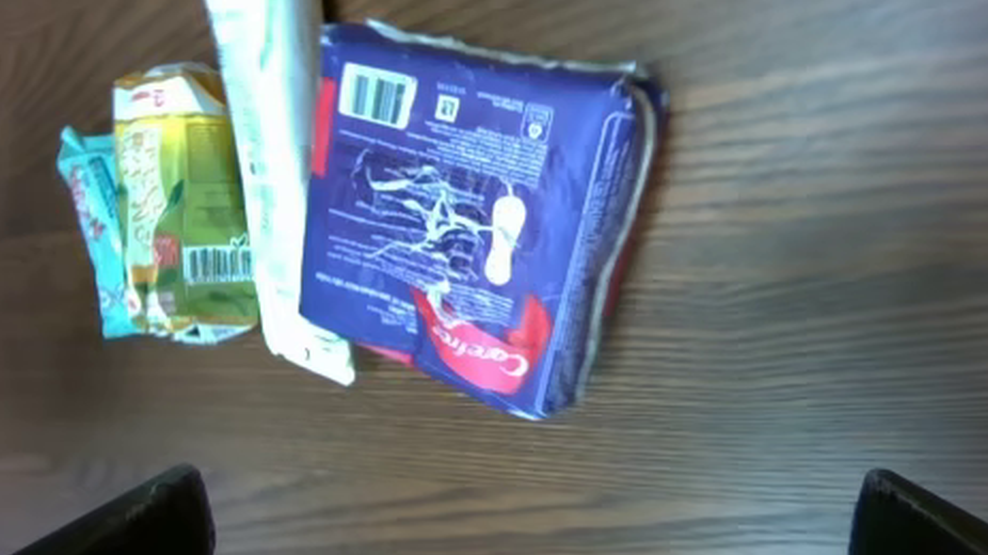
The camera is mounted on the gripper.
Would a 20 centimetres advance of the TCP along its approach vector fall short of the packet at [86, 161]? yes
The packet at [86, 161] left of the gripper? yes
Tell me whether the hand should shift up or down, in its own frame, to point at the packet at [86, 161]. down
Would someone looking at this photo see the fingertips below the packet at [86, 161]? yes
